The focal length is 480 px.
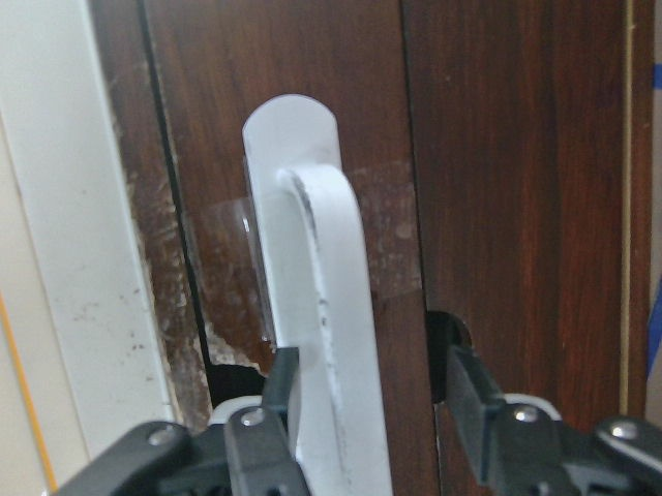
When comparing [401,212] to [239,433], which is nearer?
[239,433]

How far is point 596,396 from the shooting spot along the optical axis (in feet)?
0.71

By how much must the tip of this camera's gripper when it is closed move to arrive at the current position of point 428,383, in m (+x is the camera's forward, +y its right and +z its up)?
(0.029, 0.023, -0.015)

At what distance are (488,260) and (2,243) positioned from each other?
16.1cm

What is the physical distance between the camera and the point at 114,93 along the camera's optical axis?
13.6 centimetres

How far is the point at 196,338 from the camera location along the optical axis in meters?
0.15

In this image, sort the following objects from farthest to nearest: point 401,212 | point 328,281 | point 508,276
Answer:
point 508,276 > point 401,212 > point 328,281

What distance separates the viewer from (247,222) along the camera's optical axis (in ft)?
0.50

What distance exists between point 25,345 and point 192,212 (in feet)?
0.20

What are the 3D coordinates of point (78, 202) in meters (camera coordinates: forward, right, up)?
(0.140, -0.075, 0.013)

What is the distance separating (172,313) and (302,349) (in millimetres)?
42

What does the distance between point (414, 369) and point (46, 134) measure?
0.14 metres

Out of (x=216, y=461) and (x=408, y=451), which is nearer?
(x=216, y=461)

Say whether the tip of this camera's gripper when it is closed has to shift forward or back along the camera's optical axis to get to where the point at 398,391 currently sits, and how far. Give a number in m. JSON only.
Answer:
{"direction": "forward", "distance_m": 0.024}

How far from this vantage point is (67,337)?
14.5 centimetres

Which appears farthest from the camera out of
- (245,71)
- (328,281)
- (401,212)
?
(401,212)

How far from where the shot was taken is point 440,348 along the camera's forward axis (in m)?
0.19

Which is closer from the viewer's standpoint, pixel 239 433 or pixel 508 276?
pixel 239 433

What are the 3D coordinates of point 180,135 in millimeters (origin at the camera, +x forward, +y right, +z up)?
(143, -47, 33)

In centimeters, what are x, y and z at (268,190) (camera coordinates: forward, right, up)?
(14.7, -2.2, 1.7)

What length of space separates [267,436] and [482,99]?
0.449 ft

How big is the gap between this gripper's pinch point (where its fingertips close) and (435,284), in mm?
41

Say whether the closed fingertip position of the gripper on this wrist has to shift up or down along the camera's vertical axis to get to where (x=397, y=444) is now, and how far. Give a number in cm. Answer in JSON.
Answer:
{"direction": "down", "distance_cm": 3.8}

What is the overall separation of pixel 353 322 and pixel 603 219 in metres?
0.13

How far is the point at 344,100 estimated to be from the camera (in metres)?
0.16

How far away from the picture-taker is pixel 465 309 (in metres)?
0.19

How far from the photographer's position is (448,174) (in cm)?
17.6
